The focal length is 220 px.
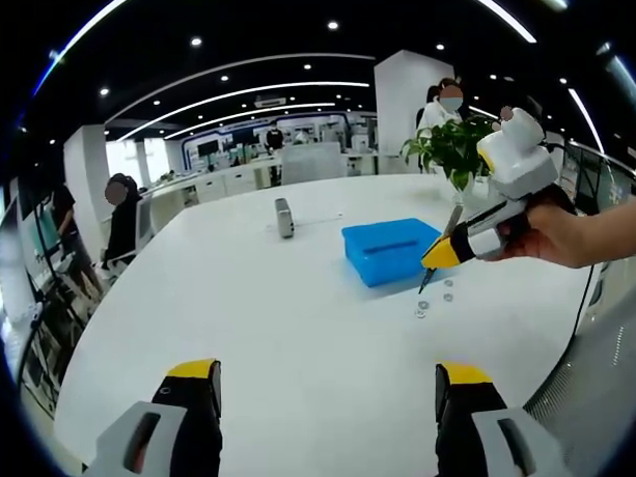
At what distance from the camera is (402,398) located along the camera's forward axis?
15.9cm

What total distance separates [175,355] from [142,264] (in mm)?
413

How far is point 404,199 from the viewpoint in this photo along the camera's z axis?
0.717m

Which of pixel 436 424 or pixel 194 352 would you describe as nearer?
pixel 436 424

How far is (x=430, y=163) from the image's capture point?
69.9 centimetres

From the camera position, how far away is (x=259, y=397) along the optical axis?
0.177 meters

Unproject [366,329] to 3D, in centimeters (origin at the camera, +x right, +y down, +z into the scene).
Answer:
(6.0, 11.2, 25.0)

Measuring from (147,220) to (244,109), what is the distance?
4390 millimetres

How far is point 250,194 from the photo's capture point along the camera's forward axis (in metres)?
1.006

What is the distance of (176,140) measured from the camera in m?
4.784

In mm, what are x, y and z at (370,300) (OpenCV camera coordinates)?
(75, 88, 298)

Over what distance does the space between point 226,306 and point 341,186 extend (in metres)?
0.774

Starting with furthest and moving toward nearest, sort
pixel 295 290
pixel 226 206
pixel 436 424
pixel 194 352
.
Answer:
pixel 226 206
pixel 295 290
pixel 194 352
pixel 436 424

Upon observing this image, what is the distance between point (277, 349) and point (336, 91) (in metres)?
5.553

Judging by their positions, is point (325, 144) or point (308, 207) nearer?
point (308, 207)

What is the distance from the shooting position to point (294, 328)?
26.6 centimetres

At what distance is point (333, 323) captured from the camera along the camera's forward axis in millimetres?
268

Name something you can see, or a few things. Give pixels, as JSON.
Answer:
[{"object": "tweezers", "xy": [426, 278]}]
